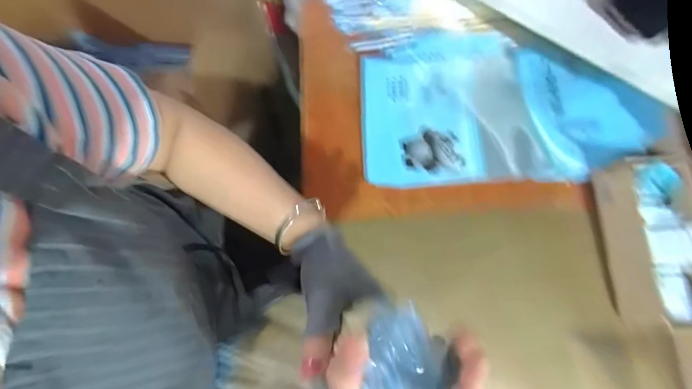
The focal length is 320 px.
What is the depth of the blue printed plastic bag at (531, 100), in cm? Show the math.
Edge pixels: (361, 117), (664, 108)
Actual span ~ 45.8 cm
Span in the image = sqrt((664 - 361)**2 + (117 - 108)**2) = 303 px
Distance from the camera = focal length * actual span / span in the image = 320 * 45.8 / 303 = 48.4 cm
